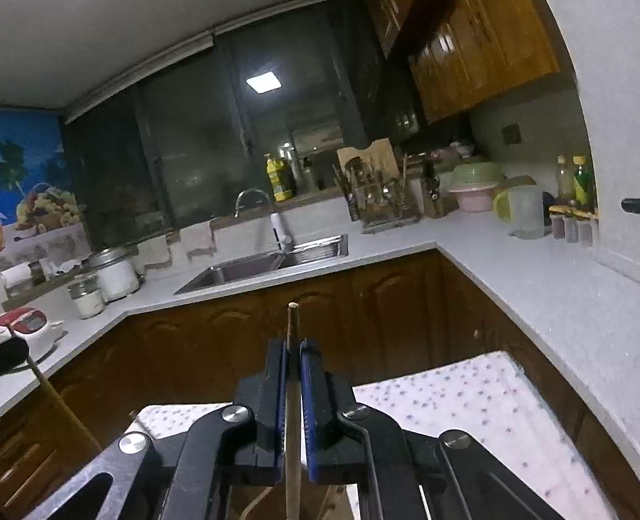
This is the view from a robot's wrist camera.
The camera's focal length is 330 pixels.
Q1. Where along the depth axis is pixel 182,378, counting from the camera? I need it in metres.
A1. about 1.46 m

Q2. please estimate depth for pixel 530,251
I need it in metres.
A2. about 0.81 m

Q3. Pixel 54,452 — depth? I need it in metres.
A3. about 0.74 m

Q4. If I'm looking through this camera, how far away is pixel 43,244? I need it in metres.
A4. about 1.54 m

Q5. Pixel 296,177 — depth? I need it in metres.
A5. about 1.79 m

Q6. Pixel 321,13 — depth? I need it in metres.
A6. about 1.62 m

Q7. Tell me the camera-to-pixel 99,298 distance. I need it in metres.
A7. about 1.45 m

